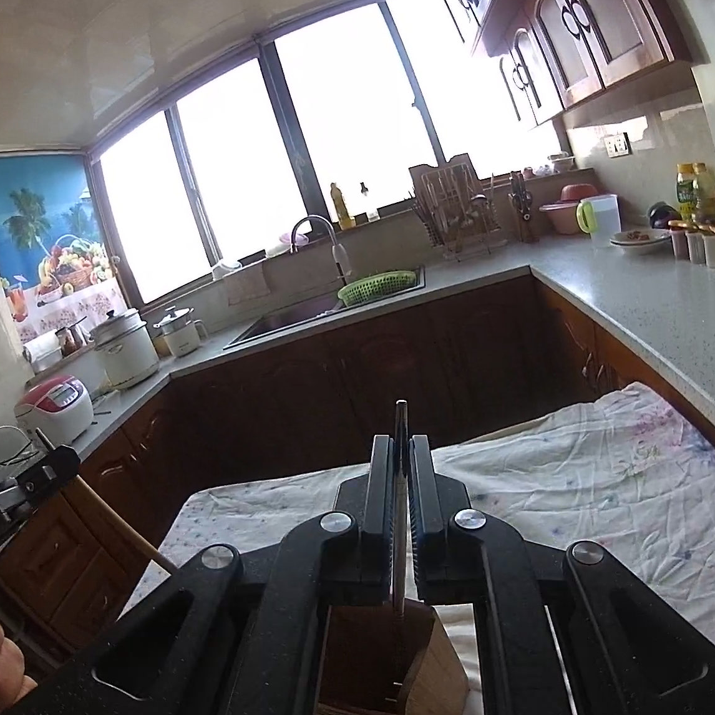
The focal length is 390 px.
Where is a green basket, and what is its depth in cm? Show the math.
Location: (372, 288)
Opposite edges: (339, 299), (416, 274)
Size in pixels = sqrt((416 - 339)^2 + (299 - 274)^2) = 81 px
Actual size ≈ 26.9 cm
Distance from the camera = focal length * actual size / size in pixels = 390 * 26.9 / 81 = 129.5 cm
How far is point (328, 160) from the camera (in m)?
1.62
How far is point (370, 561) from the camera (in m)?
0.07
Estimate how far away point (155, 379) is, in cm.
128.3
